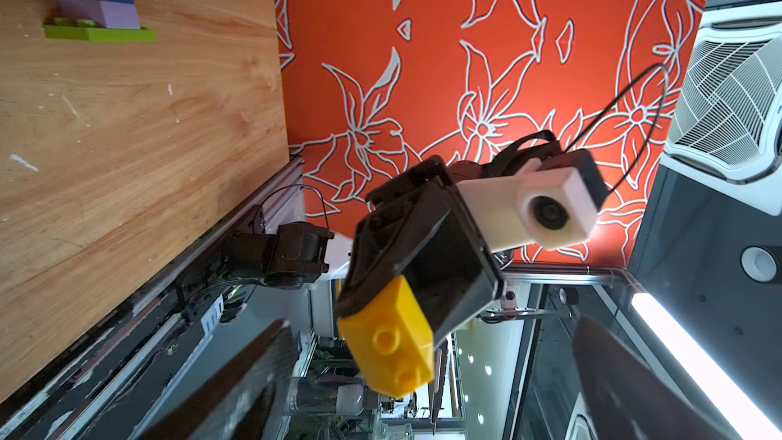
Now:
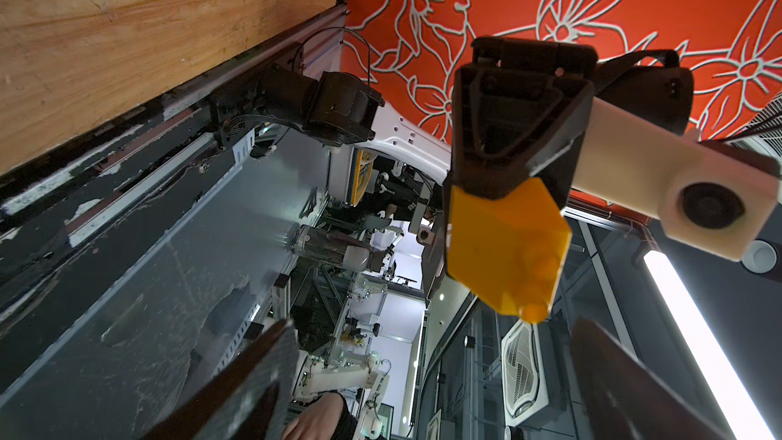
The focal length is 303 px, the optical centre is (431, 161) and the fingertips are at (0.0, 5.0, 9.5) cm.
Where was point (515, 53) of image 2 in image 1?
[388, 191]
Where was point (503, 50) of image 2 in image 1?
[378, 195]
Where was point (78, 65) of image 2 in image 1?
[62, 296]
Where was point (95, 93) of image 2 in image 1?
[74, 314]
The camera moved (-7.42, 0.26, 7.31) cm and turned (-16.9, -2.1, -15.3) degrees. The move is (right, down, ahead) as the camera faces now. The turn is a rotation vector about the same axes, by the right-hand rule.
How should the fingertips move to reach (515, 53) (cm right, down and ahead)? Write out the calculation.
In image 1: (388, 191)
Lens distortion: small
Without the rotation = (388, 191) rotated by (16.9, 2.1, 15.3) degrees = (404, 91)
Disparity in x = 404 - 515 = -111 px
Pixels from centre = 404 - 431 = -27 px
Depth = (focal length * move right - pixels from centre * move ahead) / disparity = (303 * (-7.42) - (-27) * 7.31) / (-111) = (-2248.26 - (-197.37)) / (-111) = -2050.89 / (-111) = 18.5 cm
Right of the camera ≈ 5.2 cm
Down from the camera ≈ -6.2 cm
Offset = (right, down, depth) - fingertips = (5.2, -6.2, 18.5) - (0.0, 5.0, 9.5) = (5.2, -11.2, 9.0) cm
Would closing now pinch that exact spot? no
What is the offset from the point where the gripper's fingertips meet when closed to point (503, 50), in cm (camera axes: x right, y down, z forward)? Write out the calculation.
In image 1: (378, 195)
Lens distortion: small
Without the rotation = (378, 195) rotated by (16.9, 2.1, 15.3) degrees = (393, 92)
Disparity in x = 393 - 503 = -110 px
Pixels from centre = 393 - 431 = -38 px
Depth = (focal length * move right - pixels from centre * move ahead) / disparity = (303 * (-7.42) - (-38) * 7.31) / (-110) = (-2248.26 - (-277.78)) / (-110) = -1970.48 / (-110) = 17.9 cm
Right of the camera ≈ 4.3 cm
Down from the camera ≈ -6.1 cm
Offset = (right, down, depth) - fingertips = (4.3, -6.1, 17.9) - (0.0, 5.0, 9.5) = (4.3, -11.1, 8.4) cm
Would closing now pinch that exact spot? no
